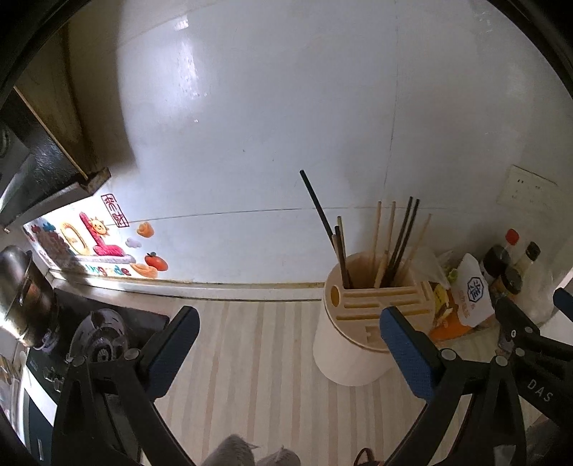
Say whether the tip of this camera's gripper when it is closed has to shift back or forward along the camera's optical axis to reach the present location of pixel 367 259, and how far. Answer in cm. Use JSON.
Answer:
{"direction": "forward", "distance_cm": 14.4}

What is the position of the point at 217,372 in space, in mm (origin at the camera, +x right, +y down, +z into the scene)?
(-135, 237, 347)

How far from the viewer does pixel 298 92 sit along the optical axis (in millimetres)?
192

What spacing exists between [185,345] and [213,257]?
12.08 inches

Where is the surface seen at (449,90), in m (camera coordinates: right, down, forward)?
(0.190, -0.186, 0.160)

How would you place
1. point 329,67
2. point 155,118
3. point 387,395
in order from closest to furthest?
point 329,67 < point 155,118 < point 387,395

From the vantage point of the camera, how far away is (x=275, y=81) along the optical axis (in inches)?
7.24

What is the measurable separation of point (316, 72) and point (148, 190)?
28.2cm

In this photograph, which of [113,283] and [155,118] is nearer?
[155,118]

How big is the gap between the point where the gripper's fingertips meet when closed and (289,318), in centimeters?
31.3

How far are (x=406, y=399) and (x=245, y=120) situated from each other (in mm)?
494

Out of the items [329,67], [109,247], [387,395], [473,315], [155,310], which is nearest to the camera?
[329,67]

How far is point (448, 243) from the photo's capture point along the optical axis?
338mm

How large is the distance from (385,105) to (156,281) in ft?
1.820

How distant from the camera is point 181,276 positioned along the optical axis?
0.433 meters

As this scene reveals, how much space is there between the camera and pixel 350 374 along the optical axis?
26.7 centimetres

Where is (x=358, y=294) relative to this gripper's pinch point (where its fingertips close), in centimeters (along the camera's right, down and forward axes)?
(7.8, 2.0, 10.7)

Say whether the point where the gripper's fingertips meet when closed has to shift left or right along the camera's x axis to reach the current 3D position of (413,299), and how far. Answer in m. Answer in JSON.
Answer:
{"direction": "right", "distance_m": 0.145}

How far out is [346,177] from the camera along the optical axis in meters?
0.266

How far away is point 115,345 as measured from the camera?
32.9 centimetres

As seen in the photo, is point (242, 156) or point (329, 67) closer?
point (329, 67)

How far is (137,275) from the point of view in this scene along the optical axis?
443 millimetres

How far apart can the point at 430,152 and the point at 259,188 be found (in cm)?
23.5

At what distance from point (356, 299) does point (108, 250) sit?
0.518 meters

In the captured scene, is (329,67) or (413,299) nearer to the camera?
(329,67)

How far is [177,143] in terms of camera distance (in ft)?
0.758

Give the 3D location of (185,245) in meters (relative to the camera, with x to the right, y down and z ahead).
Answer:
(-0.187, -0.001, 0.363)
